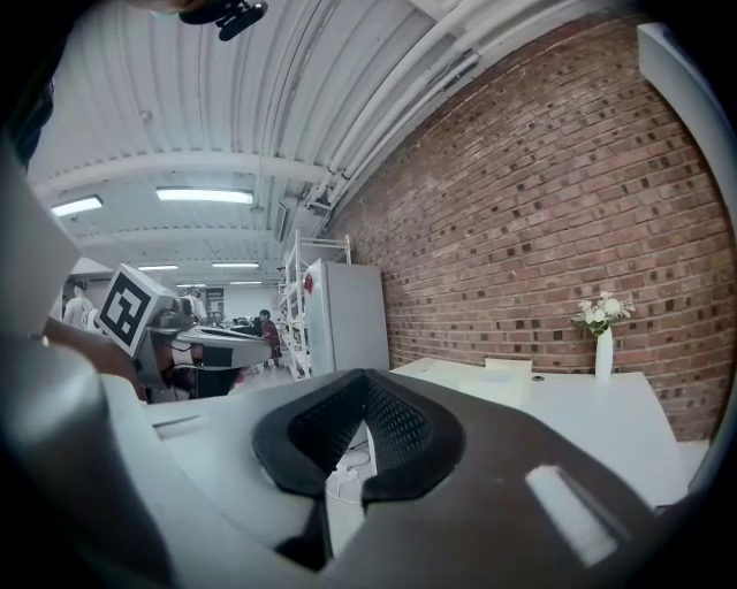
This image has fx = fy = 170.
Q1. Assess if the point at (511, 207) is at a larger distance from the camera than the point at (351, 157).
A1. No.

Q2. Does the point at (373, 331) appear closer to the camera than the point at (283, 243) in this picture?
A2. Yes.

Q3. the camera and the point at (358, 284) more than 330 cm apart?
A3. No.

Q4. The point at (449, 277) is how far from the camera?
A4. 101 cm.

